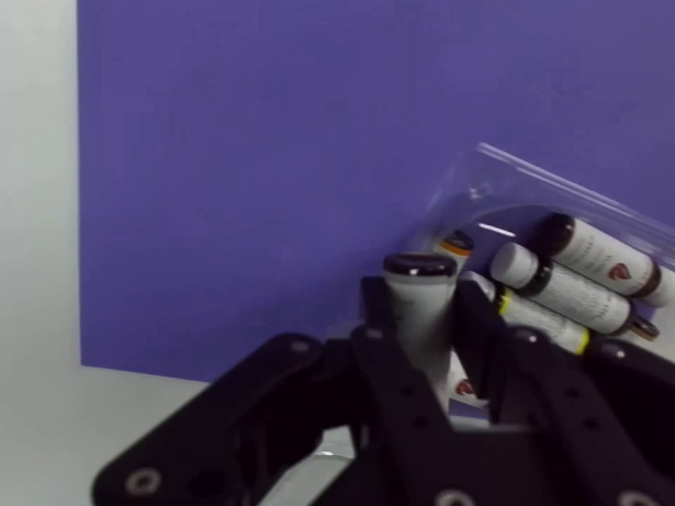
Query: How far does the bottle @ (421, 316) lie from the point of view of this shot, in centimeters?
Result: approximately 16.3 centimeters
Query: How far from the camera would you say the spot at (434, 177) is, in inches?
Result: approximately 10.5 inches
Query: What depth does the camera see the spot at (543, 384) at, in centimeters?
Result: approximately 10.2 centimeters
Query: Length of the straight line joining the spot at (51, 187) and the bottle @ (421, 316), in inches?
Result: approximately 8.3 inches
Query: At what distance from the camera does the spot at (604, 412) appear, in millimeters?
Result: approximately 93 millimeters
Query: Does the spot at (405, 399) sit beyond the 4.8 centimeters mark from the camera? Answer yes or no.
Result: yes
